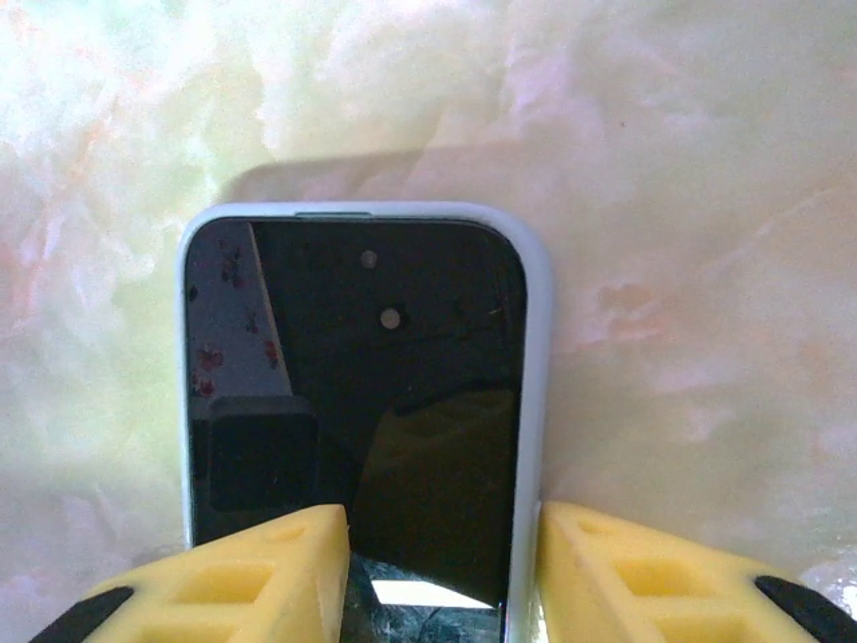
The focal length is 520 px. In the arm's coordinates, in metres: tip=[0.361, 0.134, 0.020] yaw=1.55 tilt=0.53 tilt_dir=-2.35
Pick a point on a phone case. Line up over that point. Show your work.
Phone case: pixel (513, 228)
Where the gripper would land: (443, 524)
Error right in the image ≈ 0.013 m
Error up in the image ≈ 0.052 m
Image right, in the arm's axes = (cos(yaw), sin(yaw)) = (cos(1.55), sin(1.55)) = (0.021, 1.000)
Image up, in the arm's axes = (-sin(yaw), cos(yaw)) = (-1.000, 0.021)
Move = error right × image right + error up × image up = 0.013 × (0.021, 1.000) + 0.052 × (-1.000, 0.021) = (-0.052, 0.014) m
New position = tip + move = (0.361, 0.134) + (-0.052, 0.014) = (0.309, 0.148) m
Distance to move = √((-0.052)² + 0.014²) = 0.054 m
Already lined up (within 0.02 m)? 0.054 ≥ 0.02, so no
